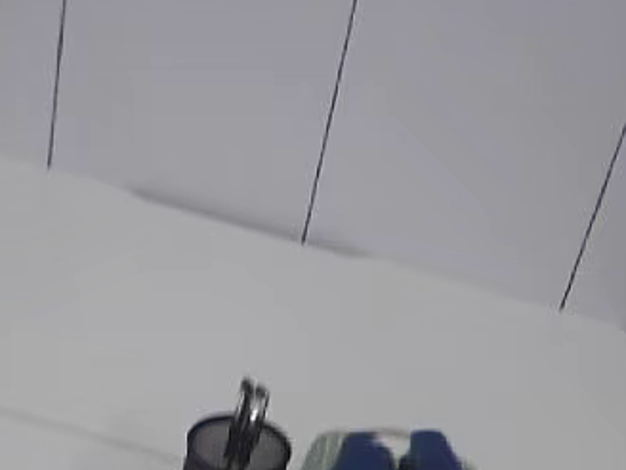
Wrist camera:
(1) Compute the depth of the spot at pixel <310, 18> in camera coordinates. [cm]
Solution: 115.8 cm.
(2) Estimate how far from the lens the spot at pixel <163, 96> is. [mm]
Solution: 1262 mm.
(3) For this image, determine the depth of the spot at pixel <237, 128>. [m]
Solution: 1.249 m.
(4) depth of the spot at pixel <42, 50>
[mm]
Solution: 1285 mm.
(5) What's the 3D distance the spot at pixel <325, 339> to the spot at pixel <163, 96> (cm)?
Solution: 41.5 cm.
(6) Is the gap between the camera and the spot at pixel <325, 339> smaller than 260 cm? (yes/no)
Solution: Yes.
